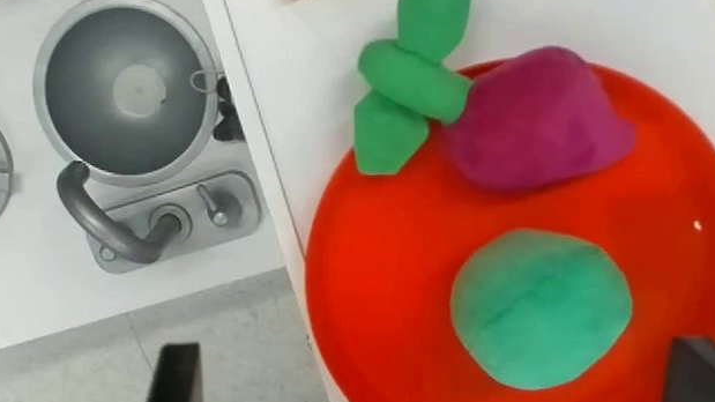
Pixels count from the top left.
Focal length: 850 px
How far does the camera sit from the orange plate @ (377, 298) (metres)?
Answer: 0.377 metres.
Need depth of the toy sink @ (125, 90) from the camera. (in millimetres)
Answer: 767 millimetres.
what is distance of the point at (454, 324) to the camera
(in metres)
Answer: 0.354 metres.
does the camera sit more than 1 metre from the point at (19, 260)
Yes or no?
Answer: No.
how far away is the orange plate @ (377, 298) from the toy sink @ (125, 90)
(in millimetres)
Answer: 470 millimetres.
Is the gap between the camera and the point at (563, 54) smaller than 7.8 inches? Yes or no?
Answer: No.
